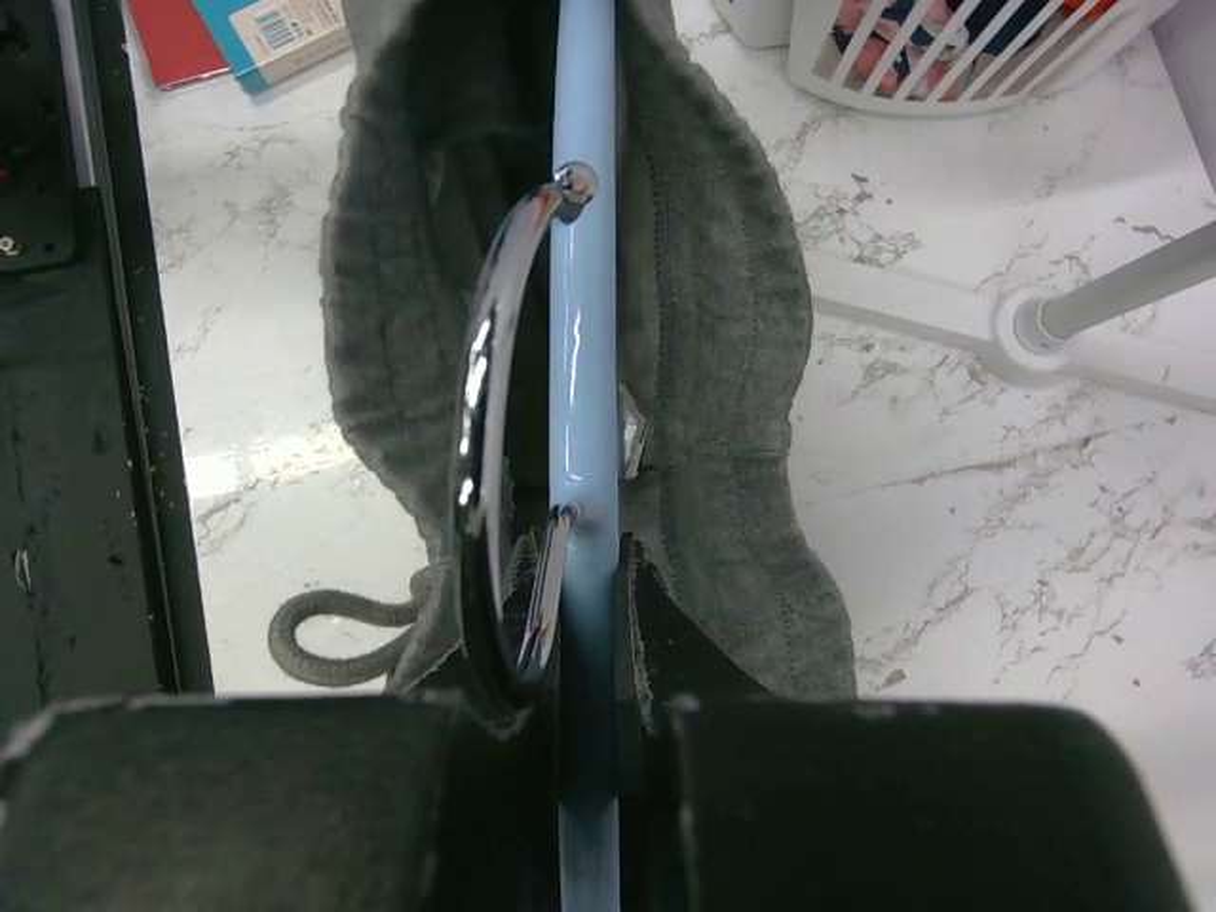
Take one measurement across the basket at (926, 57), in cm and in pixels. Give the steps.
True size ≈ 20.3 cm
Edge pixels: (789, 57), (1108, 57)
Size in the image = 1108 - 789 = 319 px
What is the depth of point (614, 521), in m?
0.122
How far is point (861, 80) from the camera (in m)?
0.463
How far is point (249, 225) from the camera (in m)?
0.466
